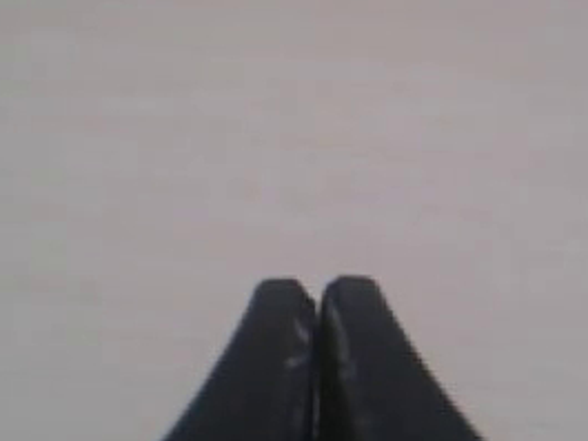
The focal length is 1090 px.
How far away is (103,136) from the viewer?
19.46 inches

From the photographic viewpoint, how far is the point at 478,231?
45.0cm

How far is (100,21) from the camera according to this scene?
0.58 meters

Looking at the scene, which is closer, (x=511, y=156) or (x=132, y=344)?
(x=132, y=344)

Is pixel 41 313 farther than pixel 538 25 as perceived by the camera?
No

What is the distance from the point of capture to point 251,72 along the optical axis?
539mm

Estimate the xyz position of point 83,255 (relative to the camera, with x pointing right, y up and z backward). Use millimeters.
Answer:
(-81, -13, -431)

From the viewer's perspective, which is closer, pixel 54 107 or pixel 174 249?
pixel 174 249

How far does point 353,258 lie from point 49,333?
0.12 metres

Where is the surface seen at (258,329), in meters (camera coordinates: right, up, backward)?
(-0.003, -0.010, -0.104)

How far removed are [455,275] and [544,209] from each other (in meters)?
0.06

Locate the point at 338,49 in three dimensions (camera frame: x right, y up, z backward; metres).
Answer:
(0.023, 0.088, -0.558)

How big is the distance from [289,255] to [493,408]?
3.95 inches

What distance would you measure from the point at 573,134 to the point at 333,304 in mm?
416

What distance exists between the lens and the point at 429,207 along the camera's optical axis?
1.513 ft

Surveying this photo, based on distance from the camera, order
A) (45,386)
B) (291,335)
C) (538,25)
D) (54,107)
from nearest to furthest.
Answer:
1. (291,335)
2. (45,386)
3. (54,107)
4. (538,25)

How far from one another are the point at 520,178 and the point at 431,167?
3.9 cm

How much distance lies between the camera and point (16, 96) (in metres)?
0.52

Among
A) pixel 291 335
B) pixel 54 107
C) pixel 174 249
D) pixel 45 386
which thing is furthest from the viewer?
pixel 54 107

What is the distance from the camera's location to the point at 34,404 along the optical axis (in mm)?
376

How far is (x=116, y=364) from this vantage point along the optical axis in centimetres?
38.9

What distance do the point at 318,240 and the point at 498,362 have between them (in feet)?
0.29

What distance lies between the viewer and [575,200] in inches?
18.35
